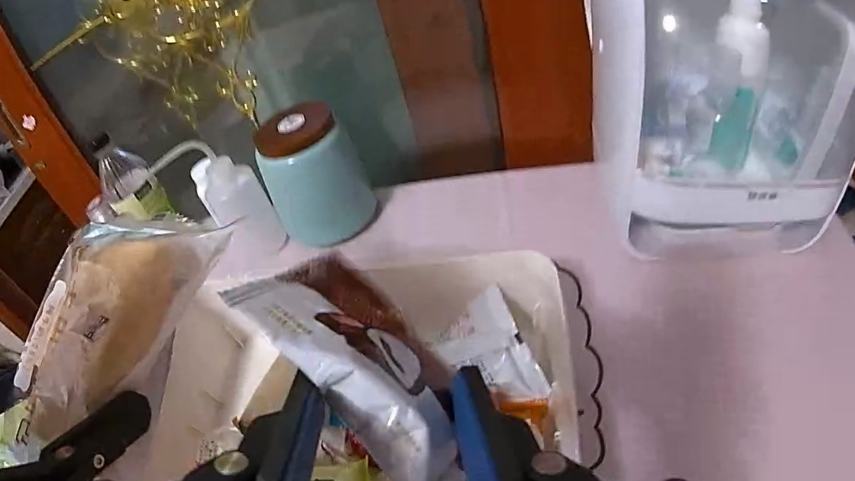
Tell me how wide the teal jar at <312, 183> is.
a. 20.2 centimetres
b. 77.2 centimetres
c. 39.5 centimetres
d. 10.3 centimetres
d
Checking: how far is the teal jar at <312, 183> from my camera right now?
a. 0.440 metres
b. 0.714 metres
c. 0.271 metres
a
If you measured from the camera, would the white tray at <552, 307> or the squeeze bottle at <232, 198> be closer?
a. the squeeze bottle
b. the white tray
b
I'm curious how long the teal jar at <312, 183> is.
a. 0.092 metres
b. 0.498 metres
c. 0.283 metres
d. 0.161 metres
d
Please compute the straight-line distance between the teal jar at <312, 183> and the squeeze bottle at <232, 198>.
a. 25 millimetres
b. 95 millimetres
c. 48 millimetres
b
